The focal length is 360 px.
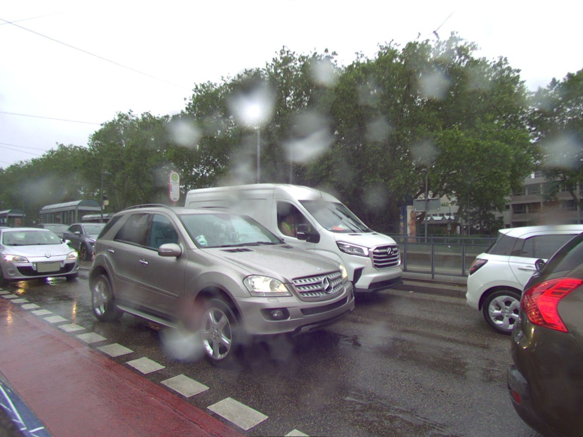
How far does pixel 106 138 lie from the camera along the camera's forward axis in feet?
205

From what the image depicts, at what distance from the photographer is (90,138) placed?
72.5 m

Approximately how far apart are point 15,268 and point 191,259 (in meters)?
7.40

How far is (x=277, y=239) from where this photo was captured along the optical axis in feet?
17.7

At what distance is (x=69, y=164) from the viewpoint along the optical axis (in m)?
74.6

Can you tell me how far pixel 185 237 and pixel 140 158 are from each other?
2057 inches

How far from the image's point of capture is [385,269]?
669 cm

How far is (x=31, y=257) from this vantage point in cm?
911

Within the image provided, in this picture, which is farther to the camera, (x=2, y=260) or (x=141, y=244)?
(x=2, y=260)

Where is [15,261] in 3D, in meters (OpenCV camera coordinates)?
(-6.87, 1.04, 9.14)

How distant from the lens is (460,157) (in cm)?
2897

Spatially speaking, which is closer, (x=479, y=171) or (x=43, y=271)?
(x=43, y=271)

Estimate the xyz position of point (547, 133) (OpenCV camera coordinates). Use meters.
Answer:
(31.25, -10.14, 44.07)

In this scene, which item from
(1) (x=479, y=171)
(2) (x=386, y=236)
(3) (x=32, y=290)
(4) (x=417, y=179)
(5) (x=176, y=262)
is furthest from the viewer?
(4) (x=417, y=179)

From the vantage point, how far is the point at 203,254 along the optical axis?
4.14 metres

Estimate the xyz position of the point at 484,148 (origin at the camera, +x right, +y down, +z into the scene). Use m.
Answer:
(15.61, -5.50, 29.16)

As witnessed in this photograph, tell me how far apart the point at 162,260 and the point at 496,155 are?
3090 cm

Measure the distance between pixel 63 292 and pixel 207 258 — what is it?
6458mm

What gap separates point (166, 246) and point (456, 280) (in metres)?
6.68

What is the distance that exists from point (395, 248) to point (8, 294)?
8663 millimetres

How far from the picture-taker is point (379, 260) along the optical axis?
265 inches

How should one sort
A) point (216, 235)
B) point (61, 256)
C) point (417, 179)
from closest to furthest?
point (216, 235)
point (61, 256)
point (417, 179)

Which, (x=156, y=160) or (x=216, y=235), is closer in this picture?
(x=216, y=235)
